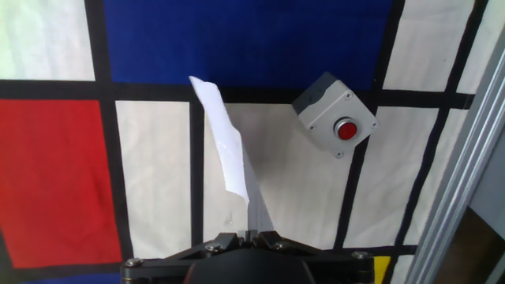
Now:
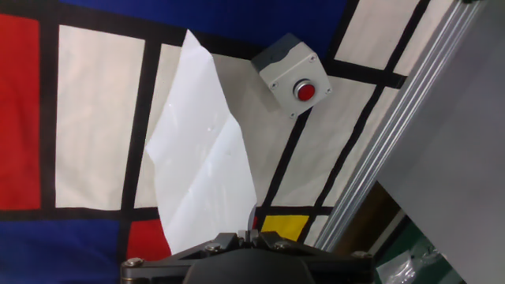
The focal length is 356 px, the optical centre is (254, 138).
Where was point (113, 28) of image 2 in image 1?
[160, 96]
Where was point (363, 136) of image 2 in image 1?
[436, 164]
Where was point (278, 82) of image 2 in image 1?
[316, 124]
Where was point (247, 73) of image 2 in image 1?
[291, 117]
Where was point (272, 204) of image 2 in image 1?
[344, 246]
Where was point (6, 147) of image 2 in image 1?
[88, 209]
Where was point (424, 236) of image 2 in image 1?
out of view
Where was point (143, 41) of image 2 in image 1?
[187, 103]
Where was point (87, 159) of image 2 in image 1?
[155, 214]
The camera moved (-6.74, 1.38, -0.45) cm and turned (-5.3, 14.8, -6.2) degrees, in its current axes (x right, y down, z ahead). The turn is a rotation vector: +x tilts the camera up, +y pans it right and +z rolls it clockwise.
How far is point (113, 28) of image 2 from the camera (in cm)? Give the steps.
Match in image 1: (160, 96)
Lens distortion: small
With the camera's turn undone = (160, 96) rotated by (5.3, -14.8, 6.2) degrees = (57, 39)
Parallax in x = 57 - 113 = -56 px
Pixels from centre = 57 - 254 = -197 px
Depth = (focal length · move right - pixels from centre · move ahead) / parallax = (356 · (-6.74) - (-197) · (-0.45)) / (-56) = (-2399.44 - 88.65) / (-56) = -2488.09 / (-56) = 44.4 cm
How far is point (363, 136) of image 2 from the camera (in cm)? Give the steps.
Match in image 1: (436, 164)
Lens distortion: small
With the camera's turn undone = (436, 164) rotated by (5.3, -14.8, 6.2) degrees = (329, 143)
Parallax in x = 329 - 363 = -34 px
Pixels from centre = 329 - 254 = 75 px
Depth = (focal length · move right - pixels from centre · move ahead) / parallax = (356 · (-6.74) - 75 · (-0.45)) / (-34) = (-2399.44 - (-33.75)) / (-34) = -2365.69 / (-34) = 69.6 cm
